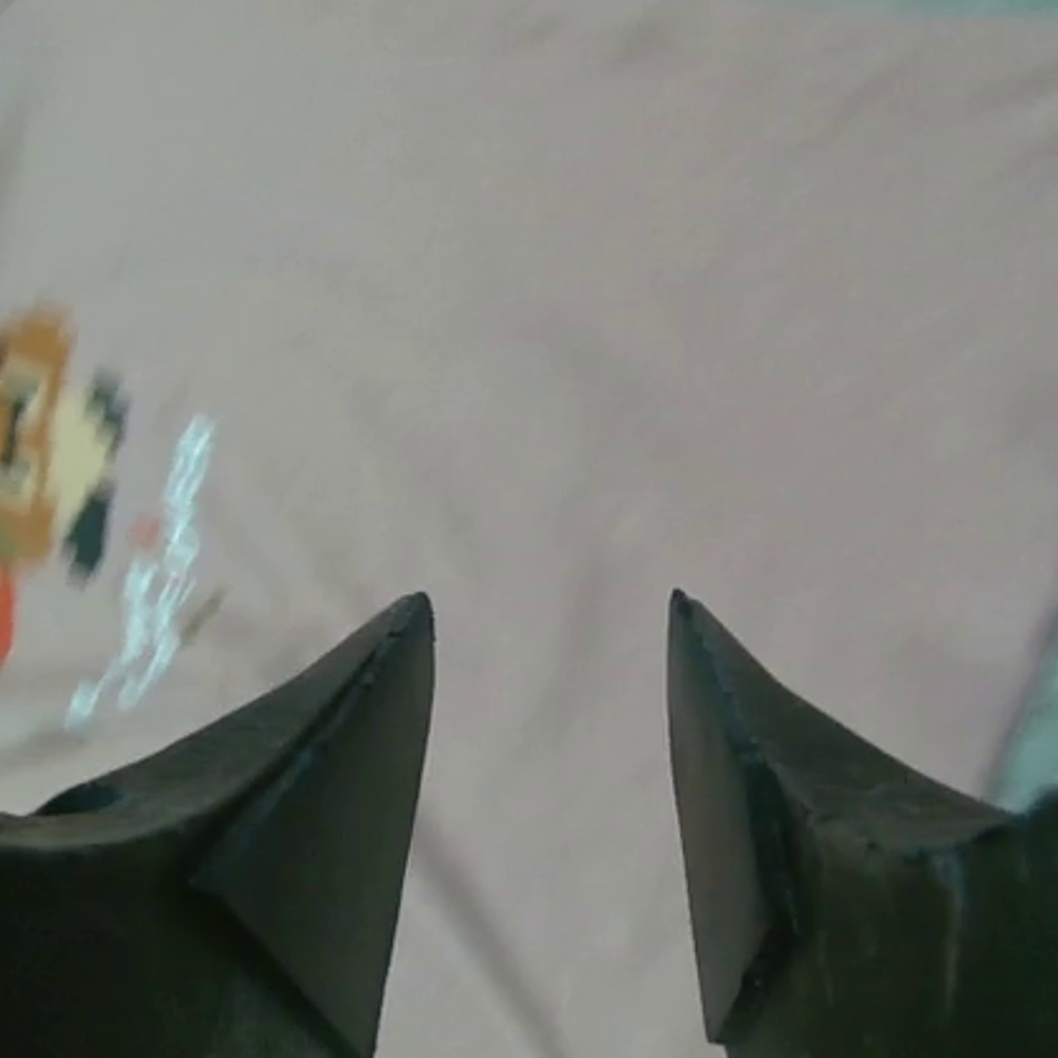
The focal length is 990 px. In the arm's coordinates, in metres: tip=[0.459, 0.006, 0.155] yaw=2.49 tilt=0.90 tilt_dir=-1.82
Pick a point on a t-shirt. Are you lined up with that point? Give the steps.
T-shirt: at (217, 306)
Where the gripper would land if lowered straight down: (789, 529)
Offset right in the image ≈ -0.211 m
Offset up in the image ≈ 0.073 m
Image right, in the arm's axes = (cos(yaw), sin(yaw)) = (cos(2.49), sin(2.49)) = (-0.795, 0.606)
Image up, in the arm's axes = (-sin(yaw), cos(yaw)) = (-0.606, -0.795)
Move = offset right × image right + offset up × image up = -0.211 × (-0.795, 0.606) + 0.073 × (-0.606, -0.795) = (0.124, -0.186) m
New position = tip + move = (0.459, 0.006) + (0.124, -0.186) = (0.583, -0.180) m
Length of the move = √(0.124² + (-0.186)²) = 0.224 m
Lined up (within 0.02 m)? 0.224 ≥ 0.02, so no
